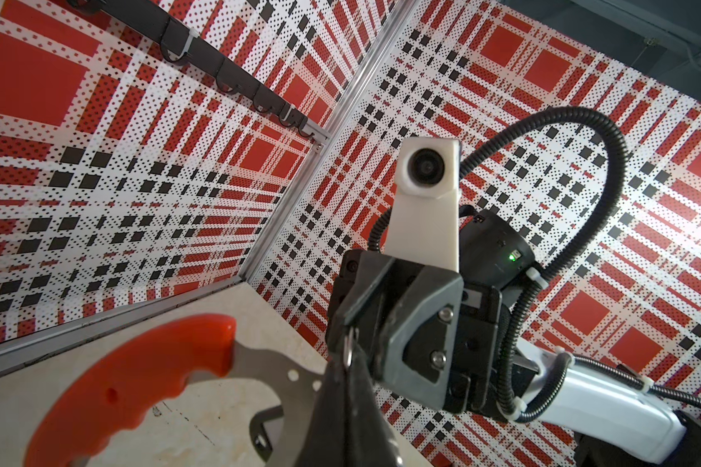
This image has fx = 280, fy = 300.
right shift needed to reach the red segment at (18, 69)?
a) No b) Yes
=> a
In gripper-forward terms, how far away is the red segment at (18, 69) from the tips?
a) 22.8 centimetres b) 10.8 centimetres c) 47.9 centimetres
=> a
